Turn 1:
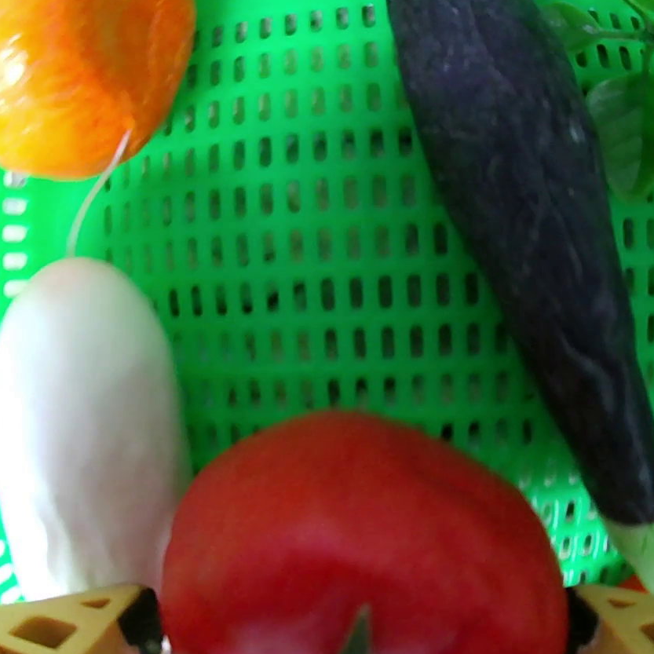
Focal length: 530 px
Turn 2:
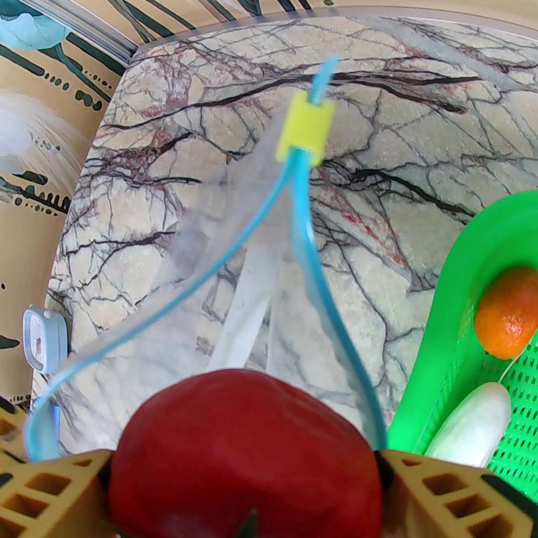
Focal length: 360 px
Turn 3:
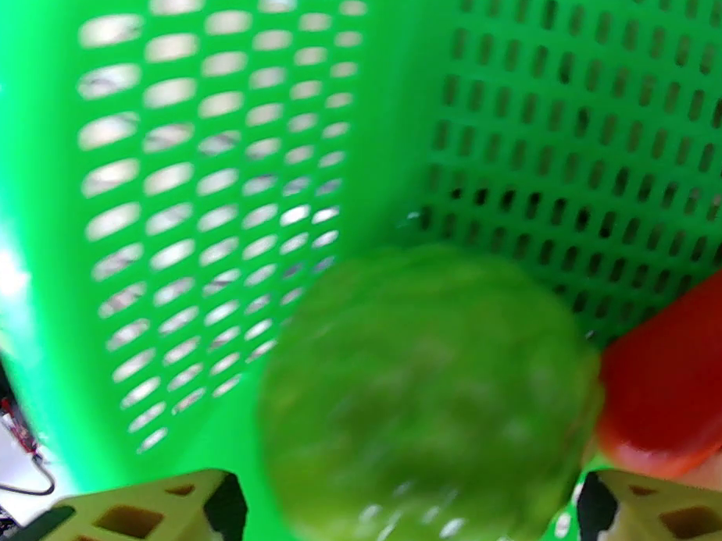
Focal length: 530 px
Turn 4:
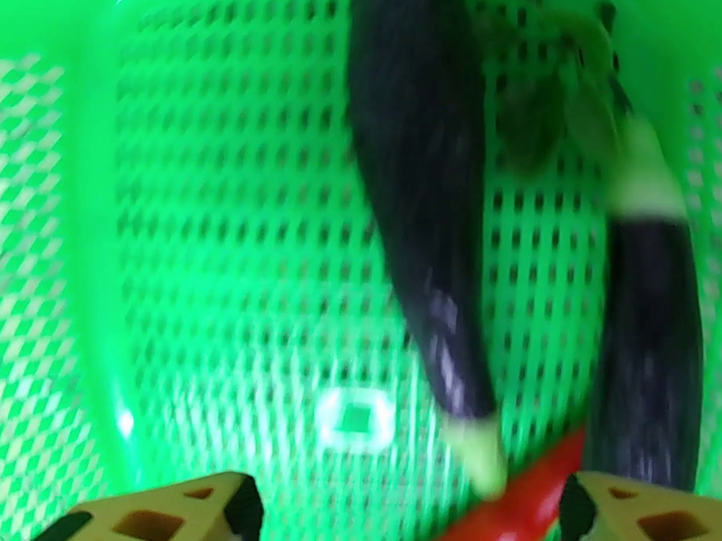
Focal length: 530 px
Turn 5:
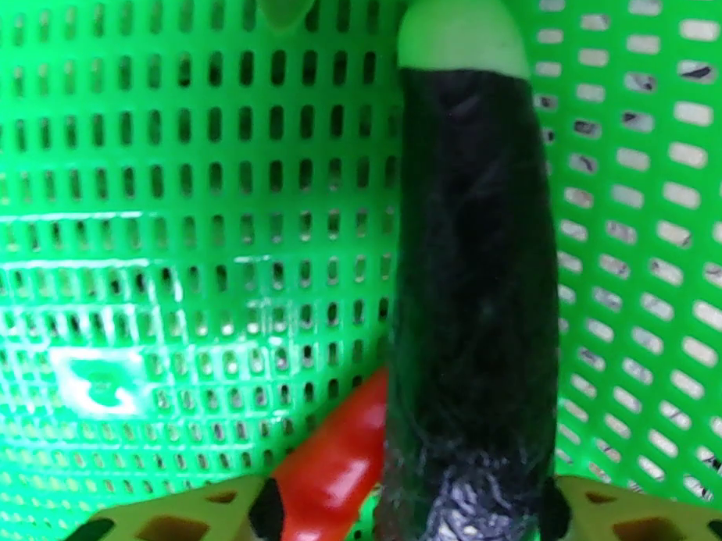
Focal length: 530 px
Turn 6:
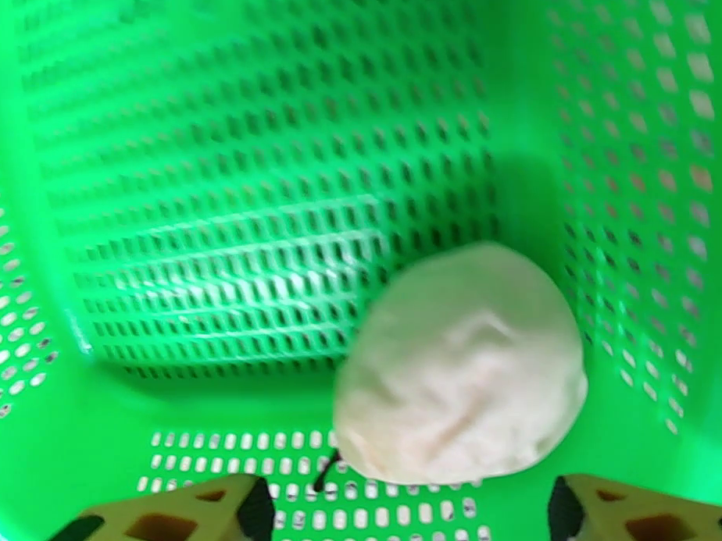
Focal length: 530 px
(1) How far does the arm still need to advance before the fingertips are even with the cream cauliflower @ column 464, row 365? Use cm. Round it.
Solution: 3 cm
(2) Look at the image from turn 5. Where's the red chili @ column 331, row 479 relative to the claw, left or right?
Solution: Left
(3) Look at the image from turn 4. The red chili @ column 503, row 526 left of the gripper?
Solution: No
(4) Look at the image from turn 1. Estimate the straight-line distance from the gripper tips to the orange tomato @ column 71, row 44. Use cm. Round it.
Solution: 12 cm
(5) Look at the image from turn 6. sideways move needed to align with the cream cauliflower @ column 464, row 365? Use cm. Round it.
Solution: 1 cm right
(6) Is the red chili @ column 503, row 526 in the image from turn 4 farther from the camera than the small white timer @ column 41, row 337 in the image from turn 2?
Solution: No
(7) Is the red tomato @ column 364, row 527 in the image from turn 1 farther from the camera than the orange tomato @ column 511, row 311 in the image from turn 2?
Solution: No
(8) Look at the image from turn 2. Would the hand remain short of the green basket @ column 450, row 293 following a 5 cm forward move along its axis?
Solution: Yes
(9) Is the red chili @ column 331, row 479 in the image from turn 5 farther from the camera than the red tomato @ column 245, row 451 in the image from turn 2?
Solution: Yes
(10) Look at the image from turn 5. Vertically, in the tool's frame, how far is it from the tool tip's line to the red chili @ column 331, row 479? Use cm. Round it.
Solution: 4 cm down
